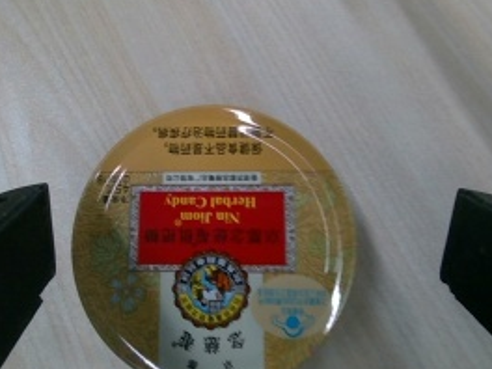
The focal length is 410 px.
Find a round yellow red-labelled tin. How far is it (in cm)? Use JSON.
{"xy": [213, 235], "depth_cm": 10.0}
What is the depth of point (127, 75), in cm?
13.3
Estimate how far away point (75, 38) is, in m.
0.136
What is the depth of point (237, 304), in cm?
9.7
